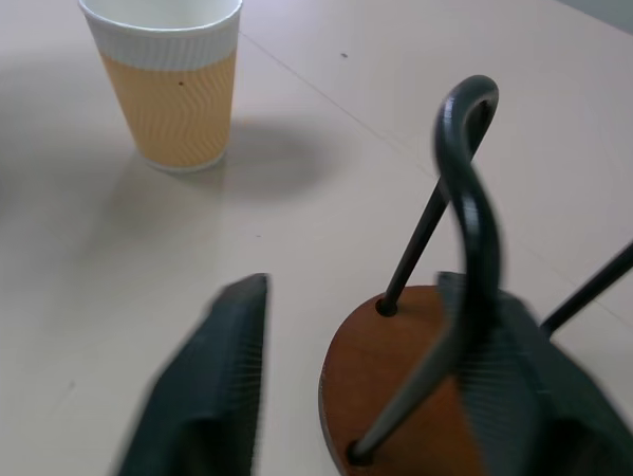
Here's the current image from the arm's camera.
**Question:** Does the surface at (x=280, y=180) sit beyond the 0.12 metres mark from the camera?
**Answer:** Yes

